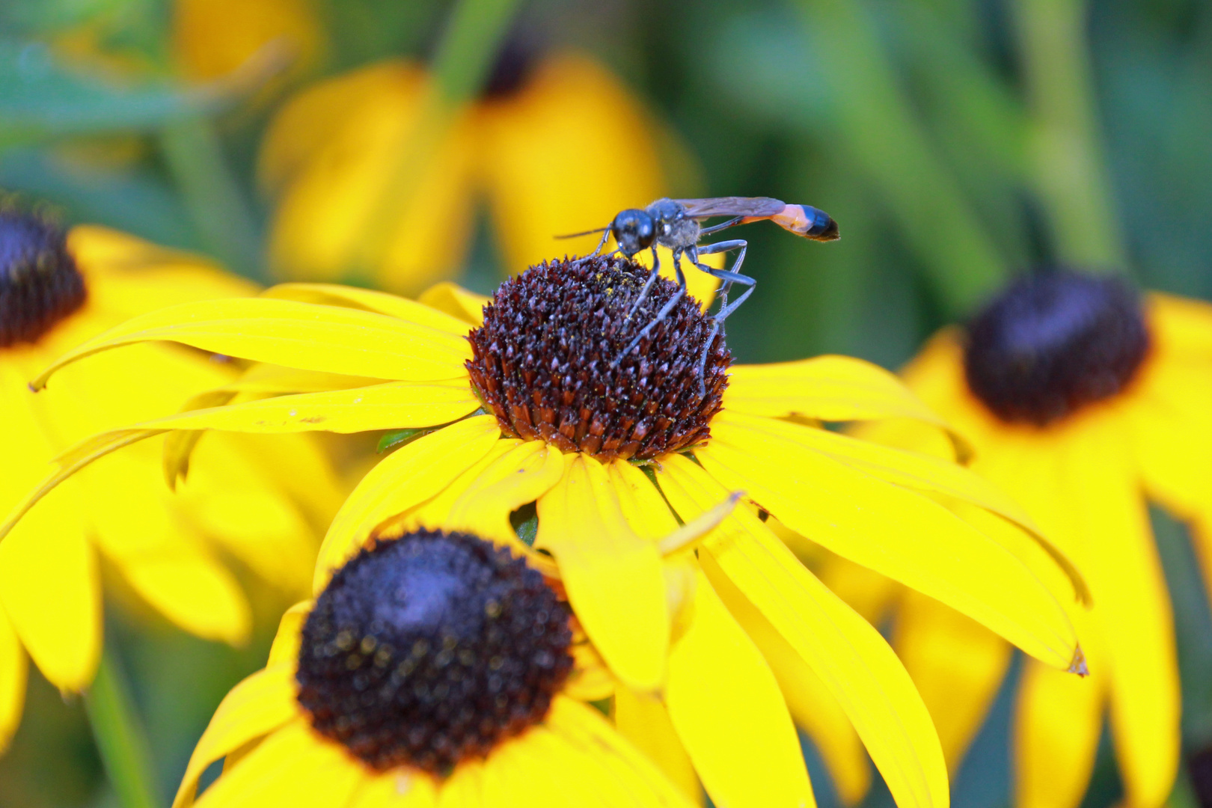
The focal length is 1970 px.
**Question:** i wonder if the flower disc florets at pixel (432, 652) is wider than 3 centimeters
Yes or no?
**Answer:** no

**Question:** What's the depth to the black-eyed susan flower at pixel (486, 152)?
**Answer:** approximately 26.7 centimeters

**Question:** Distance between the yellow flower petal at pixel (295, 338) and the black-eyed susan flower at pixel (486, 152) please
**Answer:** approximately 14.8 centimeters

